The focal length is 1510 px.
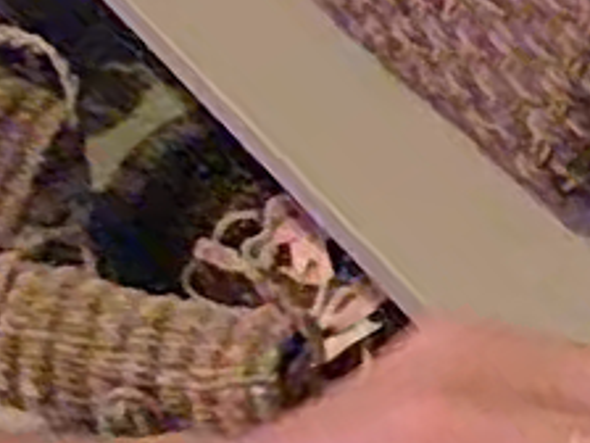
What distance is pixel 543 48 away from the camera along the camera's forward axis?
0.547 meters

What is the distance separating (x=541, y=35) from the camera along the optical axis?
54.7 cm

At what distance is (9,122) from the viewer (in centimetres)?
72.5

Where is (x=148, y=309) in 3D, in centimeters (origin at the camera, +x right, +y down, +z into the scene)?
(-5.6, 3.4, 58.4)

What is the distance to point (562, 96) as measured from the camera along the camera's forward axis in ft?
1.791

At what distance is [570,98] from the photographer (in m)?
0.543

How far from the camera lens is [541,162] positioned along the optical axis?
1.840 ft

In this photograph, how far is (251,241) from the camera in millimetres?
834

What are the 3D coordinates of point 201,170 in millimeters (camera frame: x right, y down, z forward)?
(-53, -29, 863)

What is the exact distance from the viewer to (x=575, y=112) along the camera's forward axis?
1.782ft

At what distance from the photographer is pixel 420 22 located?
1.940 ft

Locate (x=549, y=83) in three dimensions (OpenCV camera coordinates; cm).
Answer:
(9.3, -5.0, 54.8)
